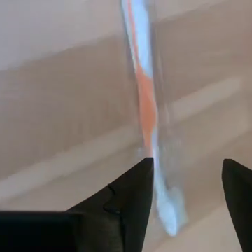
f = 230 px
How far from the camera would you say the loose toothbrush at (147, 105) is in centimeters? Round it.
13
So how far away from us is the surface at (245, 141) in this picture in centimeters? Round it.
16
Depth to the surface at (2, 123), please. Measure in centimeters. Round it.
12
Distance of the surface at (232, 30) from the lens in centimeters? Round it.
14
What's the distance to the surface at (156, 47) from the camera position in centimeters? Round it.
13
